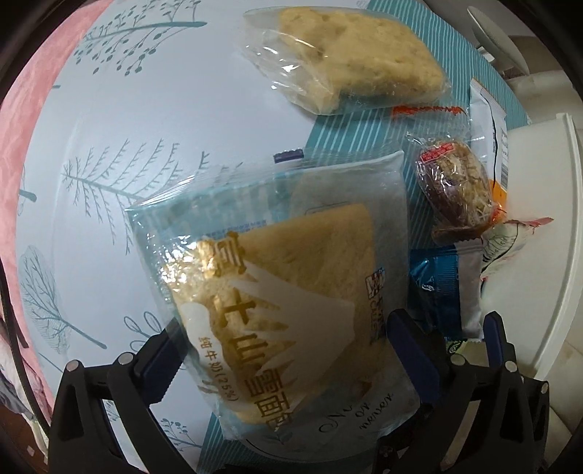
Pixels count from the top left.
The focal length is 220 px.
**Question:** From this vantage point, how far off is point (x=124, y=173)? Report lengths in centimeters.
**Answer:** 9.1

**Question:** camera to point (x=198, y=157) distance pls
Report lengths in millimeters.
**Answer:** 96

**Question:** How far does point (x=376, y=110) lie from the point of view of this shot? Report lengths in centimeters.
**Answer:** 9.9

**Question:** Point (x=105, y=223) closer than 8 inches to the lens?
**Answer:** yes

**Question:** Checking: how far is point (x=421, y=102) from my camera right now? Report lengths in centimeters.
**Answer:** 8.5

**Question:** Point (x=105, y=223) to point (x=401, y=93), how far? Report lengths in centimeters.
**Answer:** 17.0

